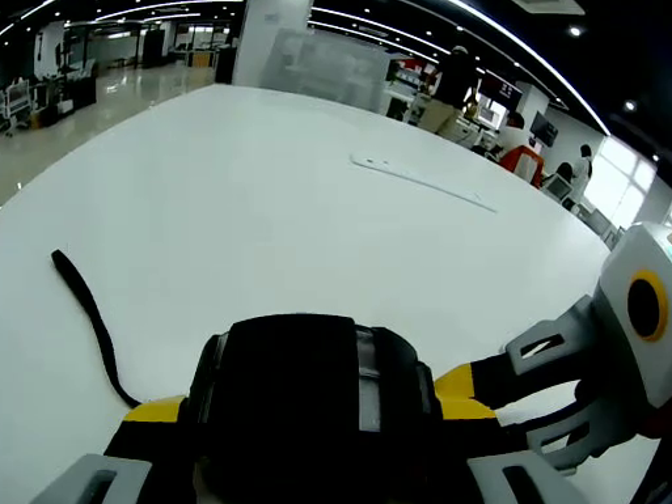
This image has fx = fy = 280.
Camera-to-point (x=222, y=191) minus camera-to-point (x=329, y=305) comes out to 7.2 centimeters.
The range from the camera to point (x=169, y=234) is 19.9 centimeters.
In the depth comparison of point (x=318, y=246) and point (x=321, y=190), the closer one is point (x=318, y=246).
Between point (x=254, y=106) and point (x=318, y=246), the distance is 49.5 centimeters.
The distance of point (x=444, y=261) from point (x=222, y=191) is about 23.8 centimeters.
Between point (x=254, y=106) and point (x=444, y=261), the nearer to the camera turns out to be point (x=444, y=261).
